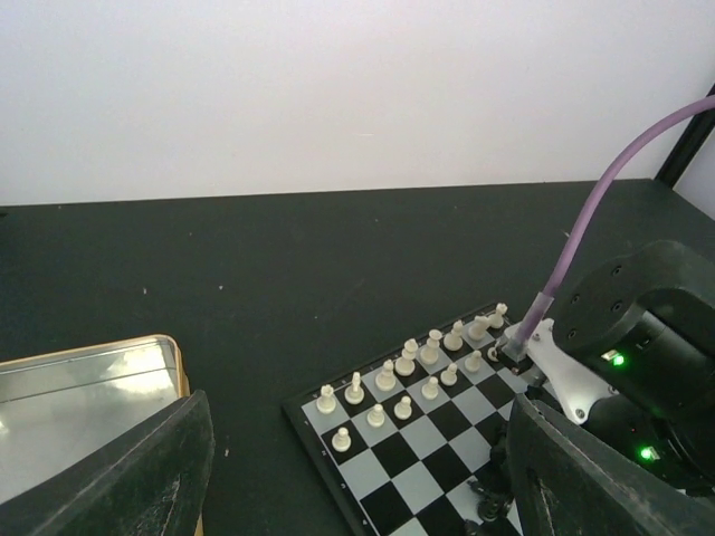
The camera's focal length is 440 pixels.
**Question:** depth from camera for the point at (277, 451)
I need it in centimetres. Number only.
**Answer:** 38.2

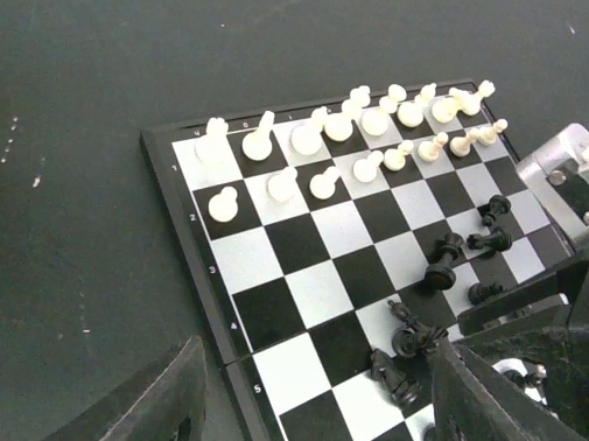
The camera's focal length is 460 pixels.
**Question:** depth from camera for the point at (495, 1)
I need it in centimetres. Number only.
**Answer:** 48.0

